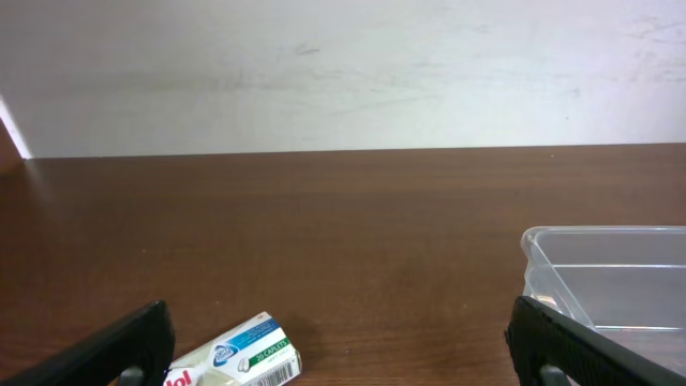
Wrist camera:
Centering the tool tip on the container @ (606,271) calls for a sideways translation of 0.20 meters to the right.
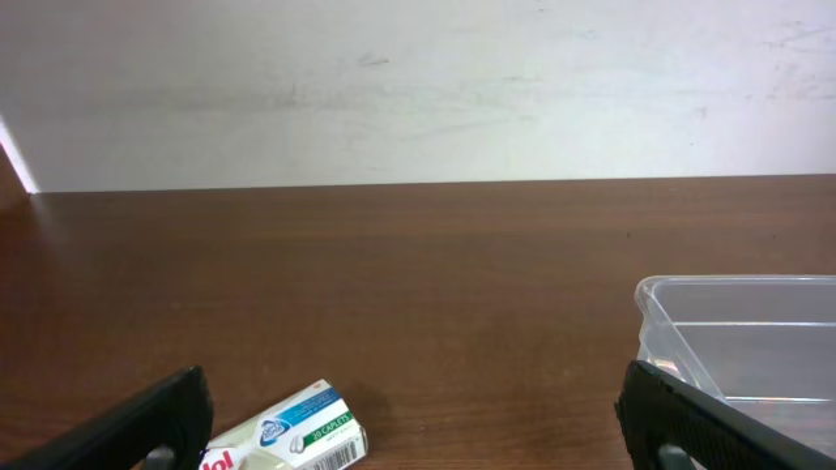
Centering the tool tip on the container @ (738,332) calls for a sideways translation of 0.20 meters to the right.
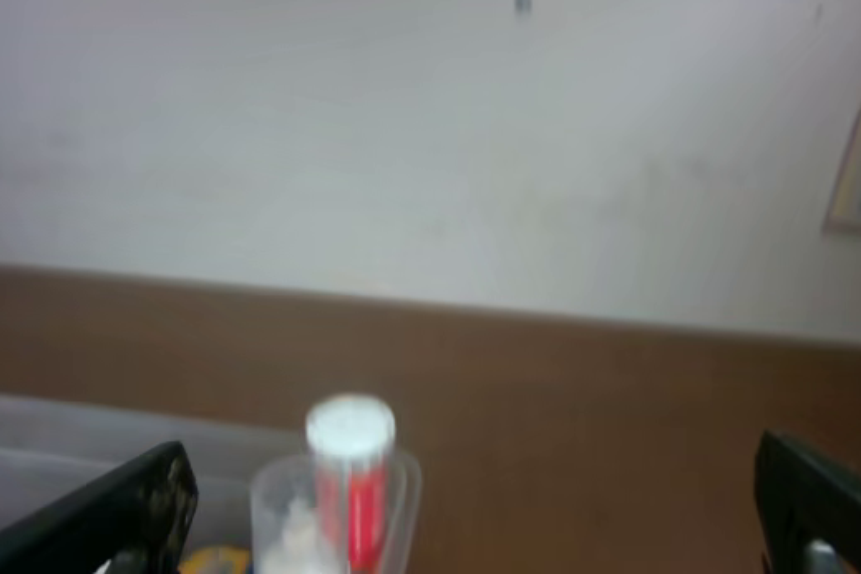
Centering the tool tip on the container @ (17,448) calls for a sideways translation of 0.23 meters to the left.
